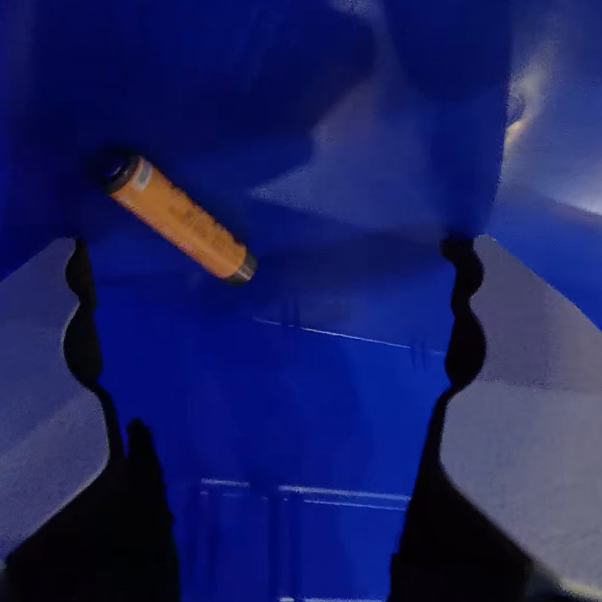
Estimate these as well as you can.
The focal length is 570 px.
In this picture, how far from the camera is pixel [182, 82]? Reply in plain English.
Pixel [182, 82] sits about 10.1 centimeters away.
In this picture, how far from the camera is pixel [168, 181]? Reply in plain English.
Pixel [168, 181] sits about 11.8 centimeters away.
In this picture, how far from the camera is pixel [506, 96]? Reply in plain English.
Pixel [506, 96] sits about 10.7 centimeters away.
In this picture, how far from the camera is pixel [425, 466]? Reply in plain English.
Pixel [425, 466] sits about 7.5 centimeters away.
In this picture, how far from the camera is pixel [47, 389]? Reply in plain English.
Pixel [47, 389] sits about 8.1 centimeters away.
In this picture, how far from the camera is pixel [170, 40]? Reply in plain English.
Pixel [170, 40] sits about 9.3 centimeters away.
